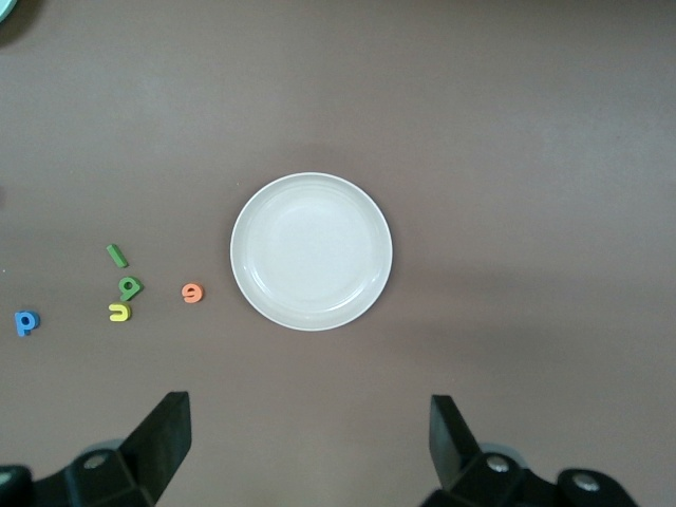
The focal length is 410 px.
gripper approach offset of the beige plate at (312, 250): 364 millimetres
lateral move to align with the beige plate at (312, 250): left by 22 millimetres
